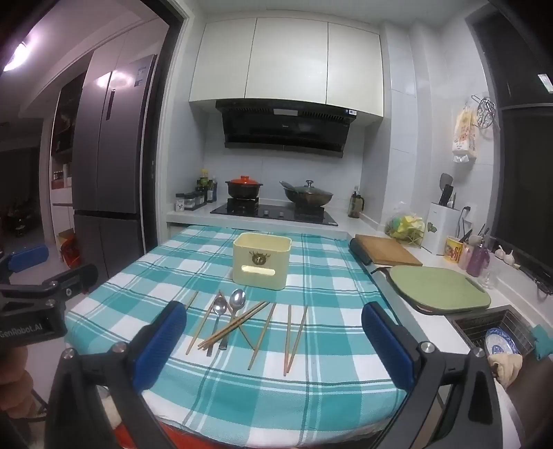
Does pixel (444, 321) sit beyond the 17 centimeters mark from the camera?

Yes

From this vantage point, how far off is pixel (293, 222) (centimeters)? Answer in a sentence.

From where the picture was taken, pixel (293, 222) is about 115 centimeters away.

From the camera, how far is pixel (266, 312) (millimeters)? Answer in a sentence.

Relative to the camera, pixel (266, 312) sits at a depth of 504 millimeters.

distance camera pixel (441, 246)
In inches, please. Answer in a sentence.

The distance between the lens and pixel (441, 246) is 32 inches.

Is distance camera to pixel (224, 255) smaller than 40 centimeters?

No

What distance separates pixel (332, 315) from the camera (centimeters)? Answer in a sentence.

Pixel (332, 315) appears at a camera distance of 50 centimeters.

